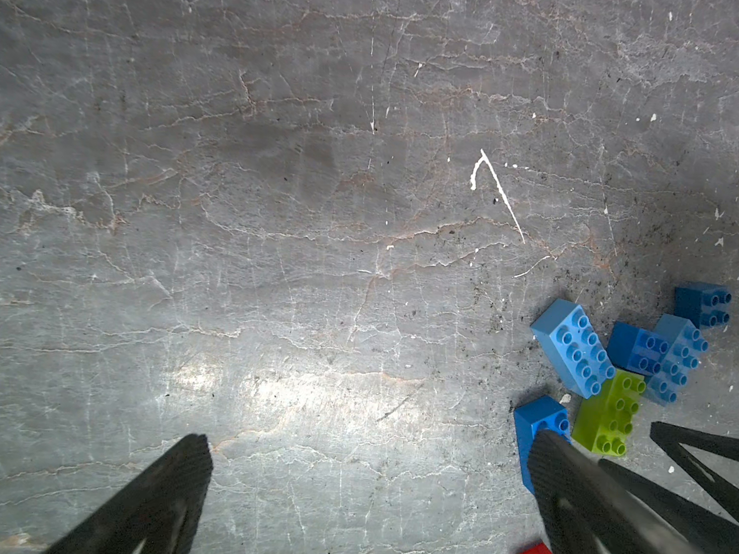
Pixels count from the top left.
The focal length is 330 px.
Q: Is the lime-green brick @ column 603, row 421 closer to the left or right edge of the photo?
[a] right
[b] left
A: [a]
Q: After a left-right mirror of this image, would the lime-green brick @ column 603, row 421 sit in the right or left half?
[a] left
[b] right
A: [a]
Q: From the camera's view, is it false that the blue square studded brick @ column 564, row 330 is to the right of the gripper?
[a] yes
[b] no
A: [b]
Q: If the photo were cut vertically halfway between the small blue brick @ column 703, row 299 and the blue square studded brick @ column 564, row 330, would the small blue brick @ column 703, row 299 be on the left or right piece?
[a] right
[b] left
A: [a]
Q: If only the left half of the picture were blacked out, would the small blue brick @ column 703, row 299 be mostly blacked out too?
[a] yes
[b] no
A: [b]
